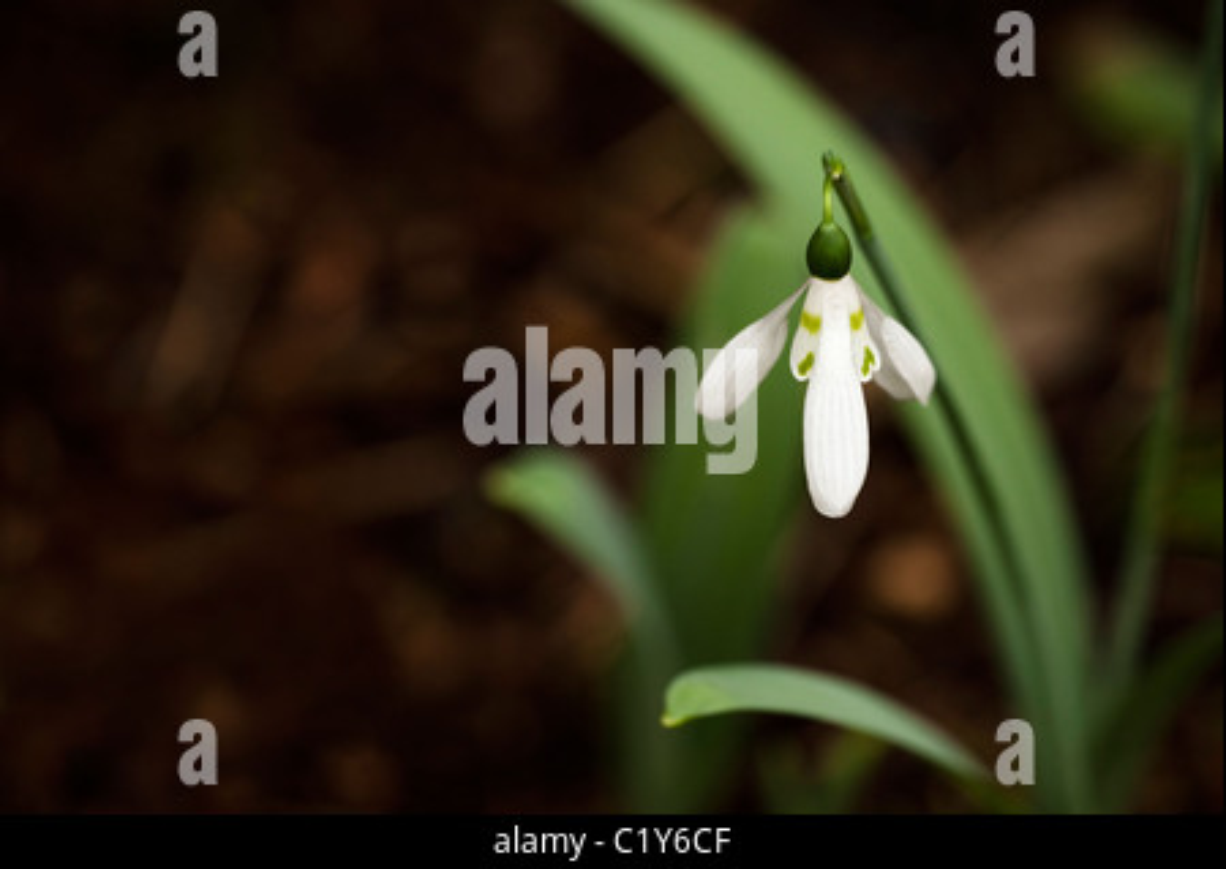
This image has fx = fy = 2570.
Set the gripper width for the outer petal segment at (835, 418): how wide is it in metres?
0.006 m
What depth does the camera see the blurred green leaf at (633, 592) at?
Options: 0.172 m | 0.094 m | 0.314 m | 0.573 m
0.314 m
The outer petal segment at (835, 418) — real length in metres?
0.020 m
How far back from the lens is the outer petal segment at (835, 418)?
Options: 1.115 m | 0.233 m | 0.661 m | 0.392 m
0.233 m
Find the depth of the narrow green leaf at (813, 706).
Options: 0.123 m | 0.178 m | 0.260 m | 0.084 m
0.260 m
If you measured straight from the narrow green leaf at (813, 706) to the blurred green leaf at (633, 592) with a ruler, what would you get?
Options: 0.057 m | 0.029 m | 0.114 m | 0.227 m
0.057 m
